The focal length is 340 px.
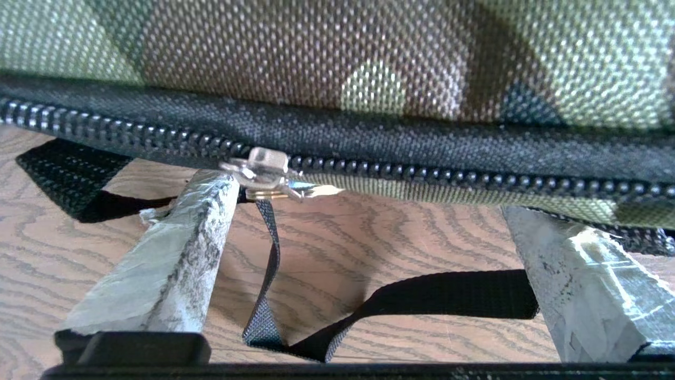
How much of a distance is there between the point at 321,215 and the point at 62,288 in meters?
0.248

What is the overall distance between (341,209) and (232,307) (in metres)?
0.117

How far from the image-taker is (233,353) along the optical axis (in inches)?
10.44

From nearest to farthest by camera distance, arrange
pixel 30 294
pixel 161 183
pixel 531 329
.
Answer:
pixel 531 329
pixel 161 183
pixel 30 294

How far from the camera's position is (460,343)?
0.731ft

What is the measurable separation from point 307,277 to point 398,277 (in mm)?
64

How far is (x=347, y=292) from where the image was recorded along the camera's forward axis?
0.235m

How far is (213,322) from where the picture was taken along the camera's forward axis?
263mm

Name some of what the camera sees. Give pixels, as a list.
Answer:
- metal slider (264,171)

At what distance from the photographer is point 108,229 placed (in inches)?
10.65

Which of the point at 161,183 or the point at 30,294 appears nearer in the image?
the point at 161,183

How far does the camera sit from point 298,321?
247 mm

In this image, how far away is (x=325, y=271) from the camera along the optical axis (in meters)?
0.236

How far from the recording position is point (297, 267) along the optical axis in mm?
240

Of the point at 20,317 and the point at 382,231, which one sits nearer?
the point at 382,231

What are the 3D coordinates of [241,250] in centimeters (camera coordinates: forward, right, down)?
(24.7, -7.2, 4.4)

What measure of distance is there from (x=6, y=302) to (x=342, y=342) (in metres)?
0.317

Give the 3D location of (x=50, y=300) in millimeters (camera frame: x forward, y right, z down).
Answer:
(299, -258, 98)
